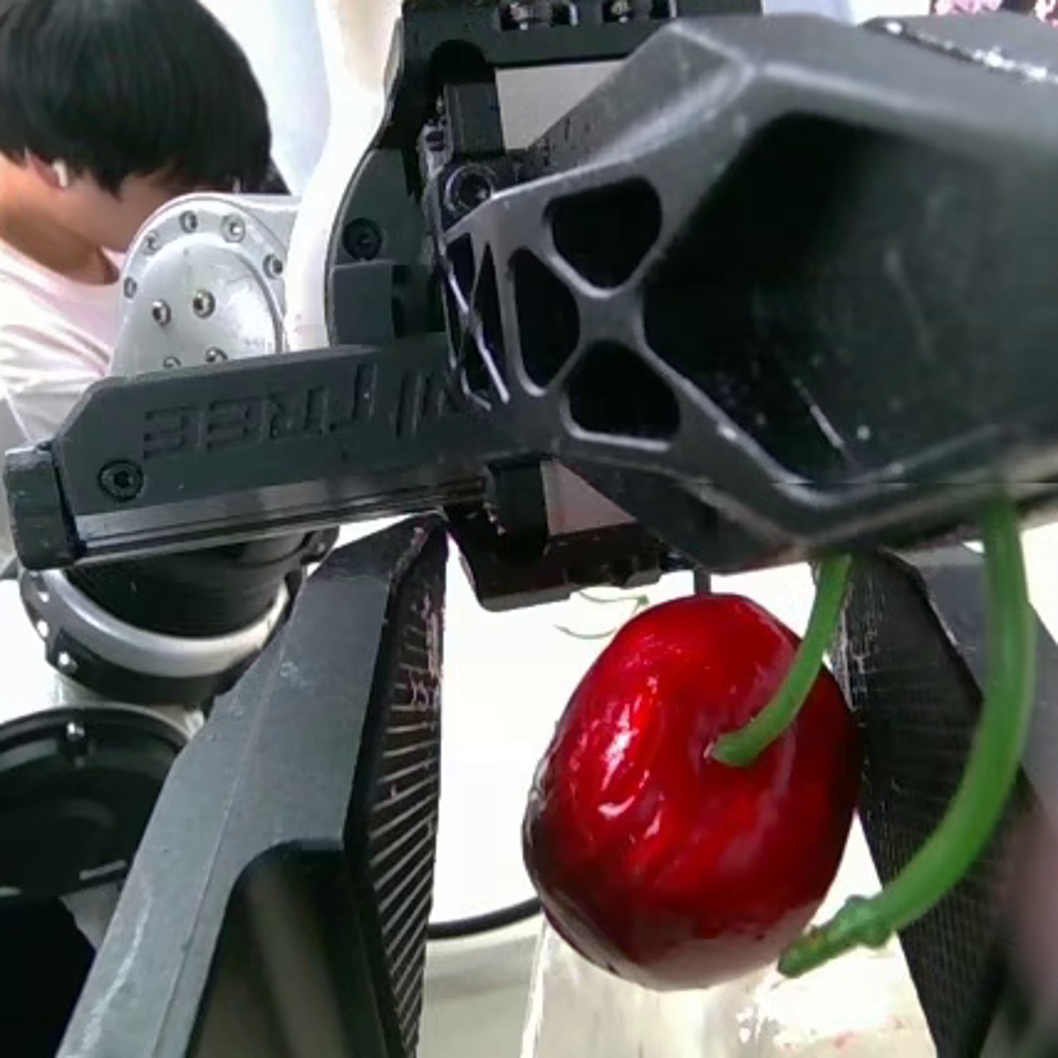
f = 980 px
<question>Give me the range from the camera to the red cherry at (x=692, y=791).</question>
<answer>2.8 inches</answer>
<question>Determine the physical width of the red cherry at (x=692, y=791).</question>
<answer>1.0 inches</answer>
